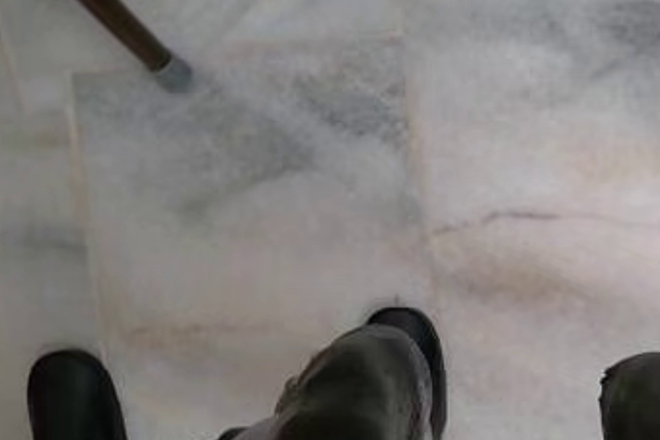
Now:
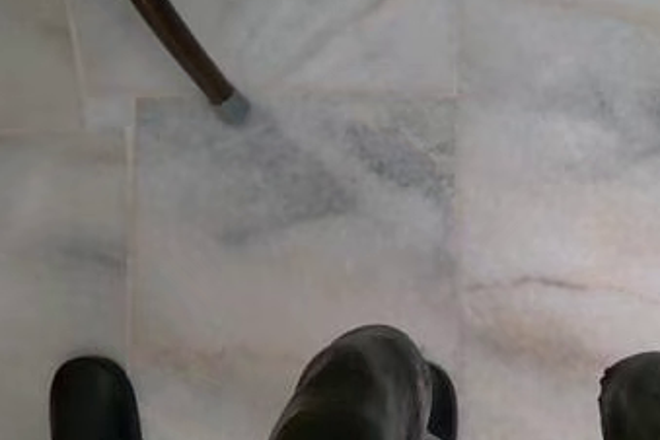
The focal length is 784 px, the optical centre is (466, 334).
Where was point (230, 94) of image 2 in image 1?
[169, 59]
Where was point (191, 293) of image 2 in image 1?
[157, 269]
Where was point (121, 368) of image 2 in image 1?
[96, 358]
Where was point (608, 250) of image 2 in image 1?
[574, 176]
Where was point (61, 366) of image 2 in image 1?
[35, 363]
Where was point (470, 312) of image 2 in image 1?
[442, 255]
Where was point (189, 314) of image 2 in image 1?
[158, 291]
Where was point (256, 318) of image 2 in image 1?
[225, 287]
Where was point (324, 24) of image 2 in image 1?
out of view
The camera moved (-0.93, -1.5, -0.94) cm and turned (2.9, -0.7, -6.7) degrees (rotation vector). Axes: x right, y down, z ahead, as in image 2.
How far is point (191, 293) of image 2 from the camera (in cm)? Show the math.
Match in image 1: (157, 269)
Lens distortion: small
Corrected for the turn = (157, 269) rotated by (-2.9, 0.7, 6.7) degrees = (176, 274)
Shift in y = 274 - 293 = -19 px
Pixels from centre = 274 - 334 = -60 px
Depth = (focal length × move down - pixels from centre × move ahead) / shift = (784 × (-1.5) - (-60) × (-0.94)) / (-19) = (-1176 - 56.4) / (-19) = -1232.4 / (-19) = 64.9 cm
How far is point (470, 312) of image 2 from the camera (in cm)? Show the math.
Match in image 1: (442, 255)
Lens distortion: small
Corrected for the turn = (442, 255) rotated by (-2.9, 0.7, 6.7) degrees = (459, 293)
Shift in y = 293 - 312 = -19 px
Pixels from centre = 293 - 334 = -41 px
Depth = (focal length × move down - pixels from centre × move ahead) / shift = (784 × (-1.5) - (-41) × (-0.94)) / (-19) = (-1176 - 38.54) / (-19) = -1214.54 / (-19) = 63.9 cm
